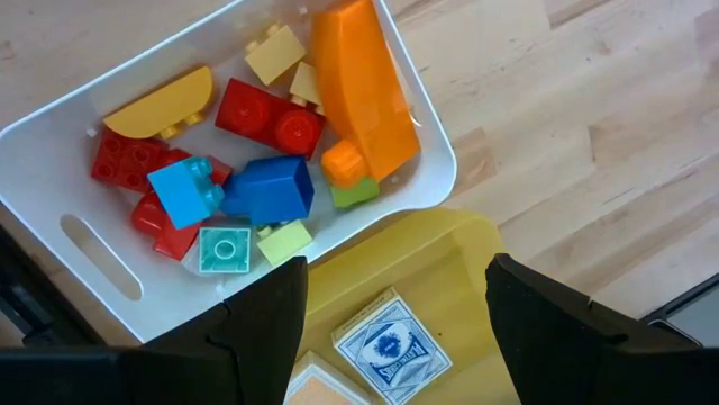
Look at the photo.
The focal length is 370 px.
> Does the white bin at 56,198 appear somewhere other than right of the photo's centre?
yes
> Nudging the light blue block at 223,241 sideways with fingers on its left side in the camera's view: toward the gripper or away from the gripper?
toward the gripper
